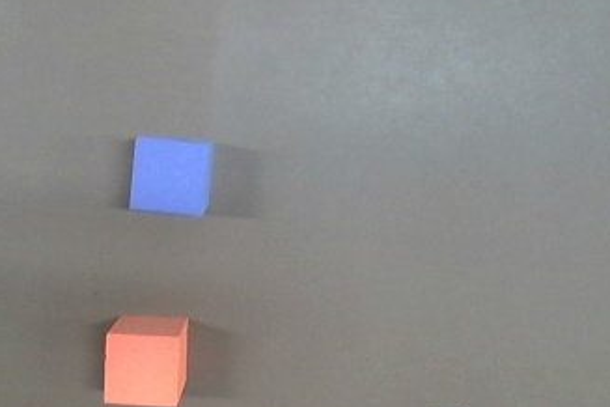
Scanning upward from the bottom edge of the image, which of the purple block at pixel (x=172, y=176) or the orange block at pixel (x=146, y=361) do you hit first?
The orange block
In a NumPy image array indexed as img[row, col] with row 0 at the top, is the row index of the orange block at pixel (x=146, y=361) larger than that of the purple block at pixel (x=172, y=176)?
Yes
